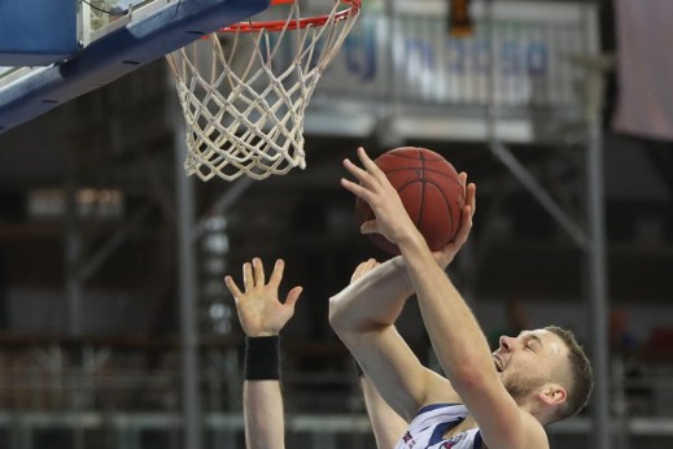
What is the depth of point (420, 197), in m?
8.31
